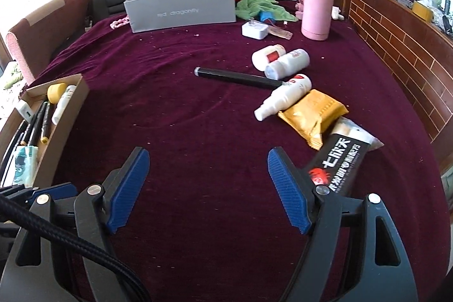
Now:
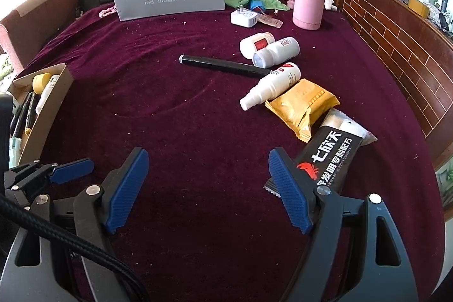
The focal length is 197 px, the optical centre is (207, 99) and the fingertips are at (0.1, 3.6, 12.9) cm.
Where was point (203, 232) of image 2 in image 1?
[224, 236]
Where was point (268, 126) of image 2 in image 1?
[282, 135]
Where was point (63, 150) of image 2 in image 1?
[82, 160]
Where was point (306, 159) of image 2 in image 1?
[317, 164]
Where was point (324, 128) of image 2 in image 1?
[333, 135]
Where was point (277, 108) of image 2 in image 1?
[290, 118]
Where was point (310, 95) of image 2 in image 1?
[320, 105]
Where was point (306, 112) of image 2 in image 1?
[317, 121]
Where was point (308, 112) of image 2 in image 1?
[319, 121]
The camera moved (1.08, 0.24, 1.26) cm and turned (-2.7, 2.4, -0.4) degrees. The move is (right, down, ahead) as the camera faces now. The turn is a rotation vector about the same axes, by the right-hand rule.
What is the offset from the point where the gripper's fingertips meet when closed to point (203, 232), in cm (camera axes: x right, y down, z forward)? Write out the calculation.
Match in image 1: (224, 236)
Lens distortion: too large to triangulate
Depth by eye ~ 14.1 cm
Right of the camera ~ -0.3 cm
Down from the camera ~ 11.4 cm
From the fingertips = (right, down, depth) - fingertips = (-0.3, 11.4, 14.1) - (0.1, 3.6, 12.9) = (-0.4, 7.8, 1.2) cm
Would the fingertips close on that exact spot? no
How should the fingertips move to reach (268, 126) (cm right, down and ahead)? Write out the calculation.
Match in image 1: (282, 135)
Lens distortion: small
With the camera's turn undone = (282, 135) rotated by (2.7, -2.4, 0.4) degrees = (272, 126)
Disparity in x = 272 - 268 = 4 px, too small to triangulate
Depth by eye ~ 21.3 cm
Right of the camera ~ 6.8 cm
Down from the camera ~ 3.0 cm
From the fingertips = (right, down, depth) - fingertips = (6.8, 3.0, 21.3) - (0.1, 3.6, 12.9) = (6.7, -0.6, 8.4) cm
Would the fingertips close on that exact spot? no
